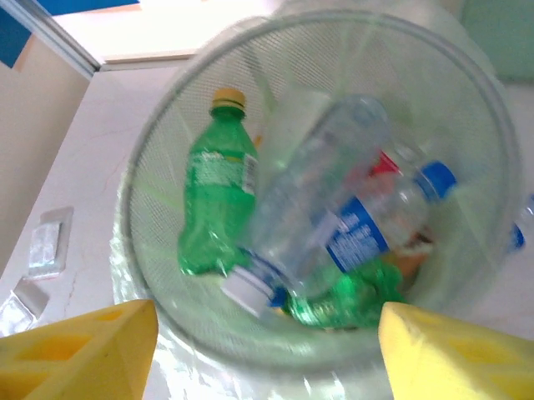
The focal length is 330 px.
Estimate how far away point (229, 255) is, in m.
0.24
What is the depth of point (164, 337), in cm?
19.3
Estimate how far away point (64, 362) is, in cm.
6.0
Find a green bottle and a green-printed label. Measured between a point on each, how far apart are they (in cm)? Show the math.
Green bottle: at (219, 189), depth ≈ 24.8 cm
Green-printed label: at (221, 168), depth ≈ 25.1 cm
Difference in the image plane ≈ 1.6 cm
Depth difference = 25.1 − 24.8 = 0.3 cm
Straight-line distance = √(difference in the image plane² + depth difference²) = √(1.6² + 0.3²) = 1.6 cm
